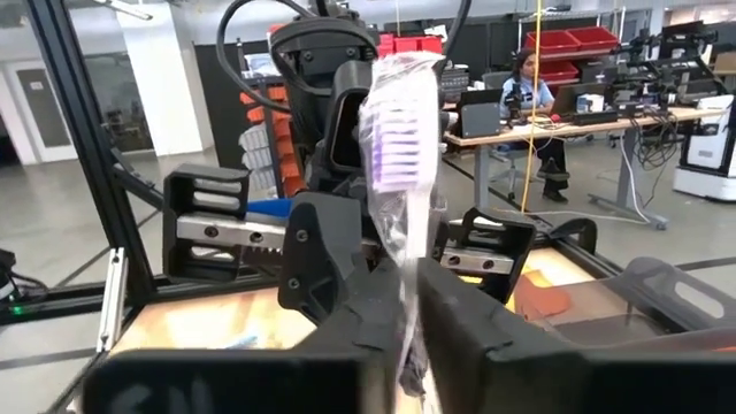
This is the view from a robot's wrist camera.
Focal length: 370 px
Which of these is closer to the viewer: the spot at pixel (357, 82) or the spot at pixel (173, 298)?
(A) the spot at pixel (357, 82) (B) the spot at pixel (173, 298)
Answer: A
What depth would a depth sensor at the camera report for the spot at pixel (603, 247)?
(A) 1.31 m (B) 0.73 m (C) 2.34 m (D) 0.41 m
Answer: C
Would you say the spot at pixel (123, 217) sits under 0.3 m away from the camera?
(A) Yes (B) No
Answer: B
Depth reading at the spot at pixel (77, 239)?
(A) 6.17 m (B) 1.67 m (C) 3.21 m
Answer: C
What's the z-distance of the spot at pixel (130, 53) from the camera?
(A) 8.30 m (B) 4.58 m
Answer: B
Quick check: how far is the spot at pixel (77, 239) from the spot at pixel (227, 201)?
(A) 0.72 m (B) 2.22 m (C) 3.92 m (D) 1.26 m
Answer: C
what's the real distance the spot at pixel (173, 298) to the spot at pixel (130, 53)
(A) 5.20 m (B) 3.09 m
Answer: A
